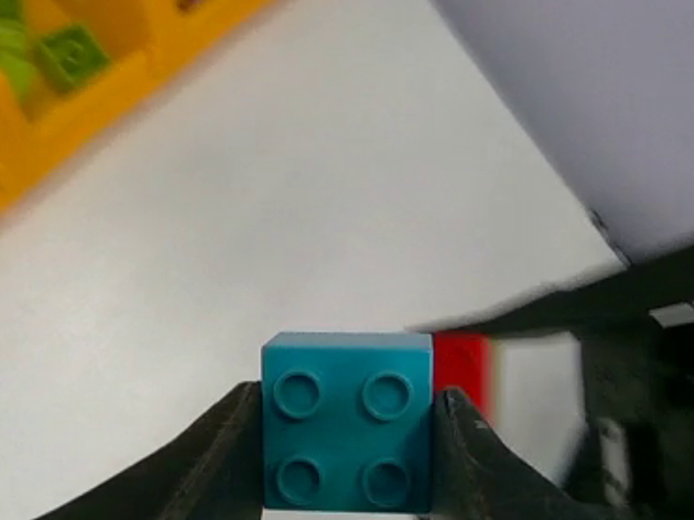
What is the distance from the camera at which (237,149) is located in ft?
1.704

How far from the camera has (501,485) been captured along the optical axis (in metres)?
0.091

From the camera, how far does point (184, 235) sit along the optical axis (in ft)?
1.568

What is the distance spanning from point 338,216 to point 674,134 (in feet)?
1.147

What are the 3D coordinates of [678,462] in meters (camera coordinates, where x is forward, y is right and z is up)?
(0.252, 0.118, -0.072)

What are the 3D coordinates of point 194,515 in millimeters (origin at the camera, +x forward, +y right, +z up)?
(86, -18, -31)

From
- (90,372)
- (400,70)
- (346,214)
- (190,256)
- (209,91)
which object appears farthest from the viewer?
(400,70)

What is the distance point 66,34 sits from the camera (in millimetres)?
445

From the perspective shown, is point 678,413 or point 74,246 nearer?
point 678,413

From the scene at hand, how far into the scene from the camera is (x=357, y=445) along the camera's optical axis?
13.1 cm

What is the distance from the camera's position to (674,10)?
620 millimetres

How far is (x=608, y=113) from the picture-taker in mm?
707

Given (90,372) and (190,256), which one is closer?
(90,372)

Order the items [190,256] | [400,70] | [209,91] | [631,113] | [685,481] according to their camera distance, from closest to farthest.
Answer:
[685,481] < [190,256] < [209,91] < [400,70] < [631,113]

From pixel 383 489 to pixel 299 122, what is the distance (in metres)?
0.451

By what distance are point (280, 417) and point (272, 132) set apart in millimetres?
428

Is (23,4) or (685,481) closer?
(685,481)

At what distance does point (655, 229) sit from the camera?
2.495 feet

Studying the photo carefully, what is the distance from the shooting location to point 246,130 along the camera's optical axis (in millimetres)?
528

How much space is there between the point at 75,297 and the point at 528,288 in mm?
394

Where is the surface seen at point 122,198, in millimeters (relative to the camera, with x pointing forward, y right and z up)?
(461, -138, 38)

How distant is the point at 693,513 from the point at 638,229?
573 millimetres

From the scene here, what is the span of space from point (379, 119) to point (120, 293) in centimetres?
26.7
